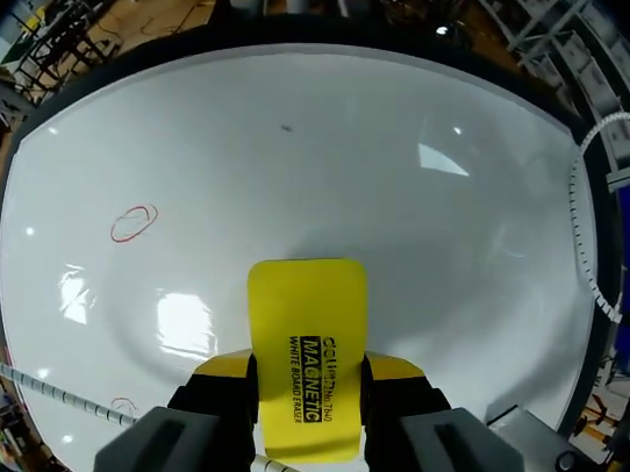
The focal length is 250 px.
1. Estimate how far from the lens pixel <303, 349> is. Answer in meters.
Close to 0.088m.
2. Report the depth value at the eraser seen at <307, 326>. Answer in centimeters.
About 8.9cm from the camera.
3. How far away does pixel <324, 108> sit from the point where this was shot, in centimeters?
Around 15.2cm.
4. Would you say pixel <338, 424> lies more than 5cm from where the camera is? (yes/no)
yes
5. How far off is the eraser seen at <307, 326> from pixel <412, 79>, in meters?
It's about 0.193m.
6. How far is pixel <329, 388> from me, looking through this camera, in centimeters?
Roughly 8.6cm from the viewpoint.
